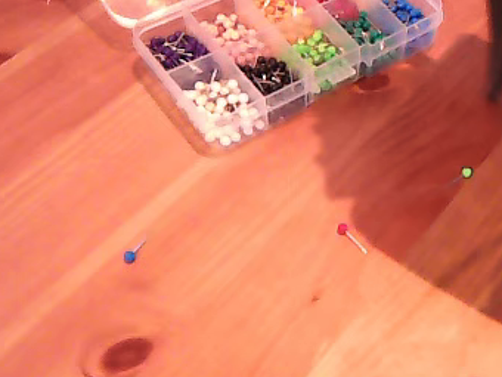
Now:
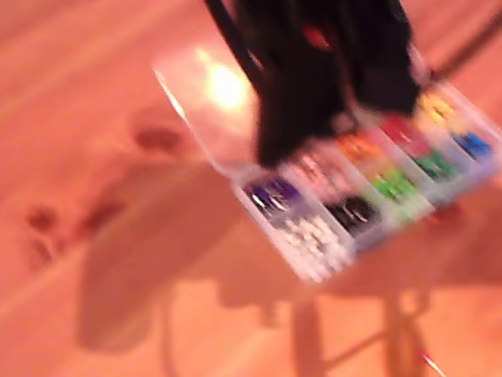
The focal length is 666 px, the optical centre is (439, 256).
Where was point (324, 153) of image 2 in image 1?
[237, 7]
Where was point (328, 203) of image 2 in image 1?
[240, 62]
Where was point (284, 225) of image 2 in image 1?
[188, 82]
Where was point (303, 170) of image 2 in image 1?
[212, 25]
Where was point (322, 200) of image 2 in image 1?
[233, 58]
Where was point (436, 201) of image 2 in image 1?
[360, 68]
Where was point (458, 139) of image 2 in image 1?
[388, 4]
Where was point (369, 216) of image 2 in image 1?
[286, 78]
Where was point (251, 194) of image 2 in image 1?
[152, 47]
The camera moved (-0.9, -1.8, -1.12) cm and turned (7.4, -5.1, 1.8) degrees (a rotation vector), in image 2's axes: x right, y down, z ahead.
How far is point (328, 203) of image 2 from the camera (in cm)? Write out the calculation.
Same point in image 1: (240, 62)
Lens distortion: small
Corrected for the turn = (240, 62) rotated by (-7.4, 5.1, -1.8) degrees = (303, 161)
Disparity in y = 161 − 203 = -42 px
Pixels from centre = 161 − 256 = -95 px
Depth = (focal length × move down − pixels from centre × move ahead) ÷ disparity = (666 × (-1.8) − (-95) × (-1.12)) ÷ (-42) = (-1198.8 − 106.4) ÷ (-42) = -1305.2 ÷ (-42) = 31.1 cm
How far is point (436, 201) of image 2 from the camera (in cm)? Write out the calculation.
Same point in image 1: (360, 68)
Lens distortion: small
Corrected for the turn = (360, 68) rotated by (-7.4, 5.1, -1.8) degrees = (417, 161)
Disparity in y = 161 − 201 = -40 px
Pixels from centre = 161 − 256 = -95 px
Depth = (focal length × move down − pixels from centre × move ahead) ÷ disparity = (666 × (-1.8) − (-95) × (-1.12)) ÷ (-40) = (-1198.8 − 106.4) ÷ (-40) = -1305.2 ÷ (-40) = 32.6 cm
